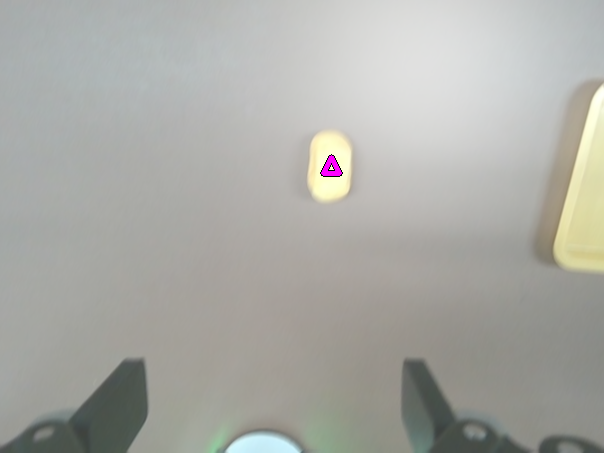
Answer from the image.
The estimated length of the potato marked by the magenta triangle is 0.091 meters.
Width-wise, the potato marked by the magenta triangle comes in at 0.058 meters.
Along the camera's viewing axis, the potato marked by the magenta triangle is 0.561 meters out.
